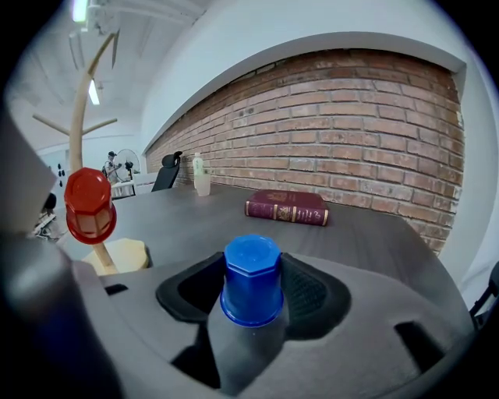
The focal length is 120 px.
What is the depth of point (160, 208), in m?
0.38
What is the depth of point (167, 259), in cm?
16.1
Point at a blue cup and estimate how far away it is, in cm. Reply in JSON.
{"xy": [252, 298], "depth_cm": 8.1}
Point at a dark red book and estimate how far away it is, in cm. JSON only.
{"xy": [293, 206], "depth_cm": 28.4}
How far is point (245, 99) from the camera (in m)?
0.57
